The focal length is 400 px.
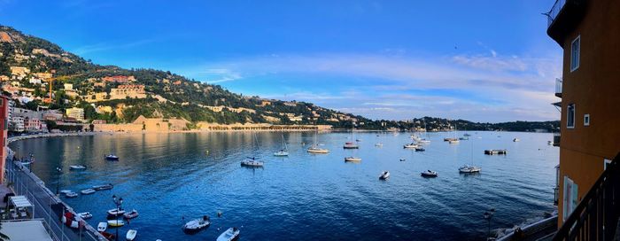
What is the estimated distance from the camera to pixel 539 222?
2305 cm

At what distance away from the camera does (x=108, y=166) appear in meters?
61.6

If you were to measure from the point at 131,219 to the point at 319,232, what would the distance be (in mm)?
14748

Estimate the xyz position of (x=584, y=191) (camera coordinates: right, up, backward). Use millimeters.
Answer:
(6214, -1616, -9109)

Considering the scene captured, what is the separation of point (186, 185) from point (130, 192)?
6551 mm

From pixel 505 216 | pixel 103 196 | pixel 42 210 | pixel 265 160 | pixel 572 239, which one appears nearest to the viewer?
pixel 572 239

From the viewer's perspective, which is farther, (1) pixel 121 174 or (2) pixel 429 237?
(1) pixel 121 174

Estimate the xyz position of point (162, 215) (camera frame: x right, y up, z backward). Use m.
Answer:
(-12.08, -7.80, -32.91)

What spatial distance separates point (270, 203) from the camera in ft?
126

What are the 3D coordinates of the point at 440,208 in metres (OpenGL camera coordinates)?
(11.69, -7.89, -35.97)

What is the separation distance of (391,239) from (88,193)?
99.8 ft

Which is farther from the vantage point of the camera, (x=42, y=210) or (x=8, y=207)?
(x=42, y=210)

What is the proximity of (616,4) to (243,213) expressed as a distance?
31.3 m

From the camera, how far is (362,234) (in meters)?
28.5

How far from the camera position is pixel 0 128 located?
30.9m

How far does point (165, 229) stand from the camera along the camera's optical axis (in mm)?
29328

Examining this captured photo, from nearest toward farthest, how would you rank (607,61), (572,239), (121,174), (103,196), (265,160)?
(572,239), (607,61), (103,196), (121,174), (265,160)

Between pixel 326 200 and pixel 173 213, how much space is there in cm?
1431

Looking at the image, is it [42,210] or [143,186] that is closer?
[42,210]

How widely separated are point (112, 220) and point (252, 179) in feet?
80.3

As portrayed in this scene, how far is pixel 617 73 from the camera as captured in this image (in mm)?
7156

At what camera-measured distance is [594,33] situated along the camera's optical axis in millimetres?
8398

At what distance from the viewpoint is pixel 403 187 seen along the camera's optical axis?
47438mm
